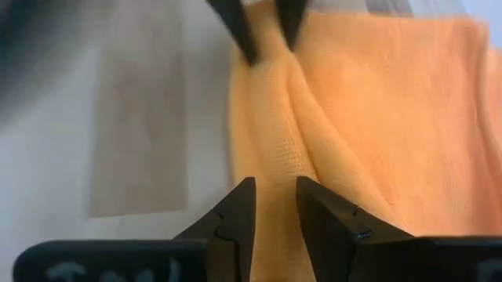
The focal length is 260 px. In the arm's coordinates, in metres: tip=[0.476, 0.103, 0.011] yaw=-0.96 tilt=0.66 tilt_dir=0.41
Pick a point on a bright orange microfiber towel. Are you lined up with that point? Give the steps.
Bright orange microfiber towel: pixel (365, 112)
Where the gripper would land if lowered vertically: (264, 190)
Error right in the image: about 0.061 m
Error up in the image: about 0.047 m
Image right, in the arm's axes = (cos(yaw), sin(yaw)) = (cos(-0.96), sin(-0.96)) = (0.574, -0.819)
Image up, in the arm's axes = (-sin(yaw), cos(yaw)) = (0.819, 0.574)
Move = error right * image right + error up * image up = 0.061 * (0.574, -0.819) + 0.047 * (0.819, 0.574) = (0.074, -0.023) m
Goal = tip + move = (0.476, 0.103) + (0.074, -0.023) = (0.550, 0.080) m
Length of the move = sqrt(0.074^2 + (-0.023)^2) = 0.077 m
Lined up (within 0.02 m)? 0.077 >= 0.02, so no
